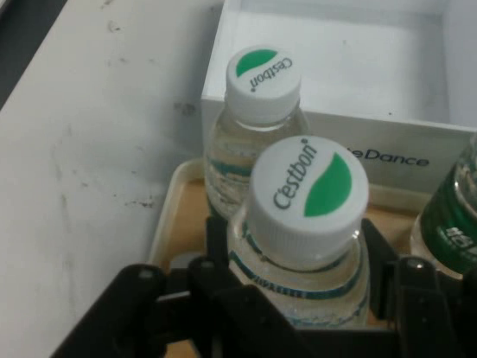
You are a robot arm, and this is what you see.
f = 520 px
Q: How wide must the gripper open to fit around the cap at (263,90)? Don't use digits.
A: thirty millimetres
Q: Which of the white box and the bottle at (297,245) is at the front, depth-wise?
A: the bottle
